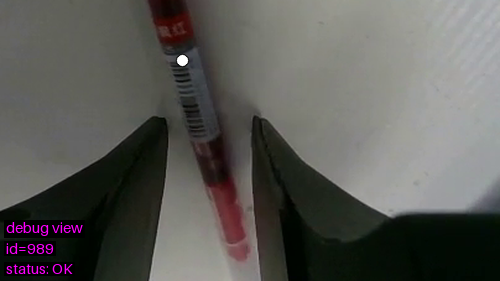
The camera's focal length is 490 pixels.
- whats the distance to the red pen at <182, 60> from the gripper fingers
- roughly 2.8 centimetres
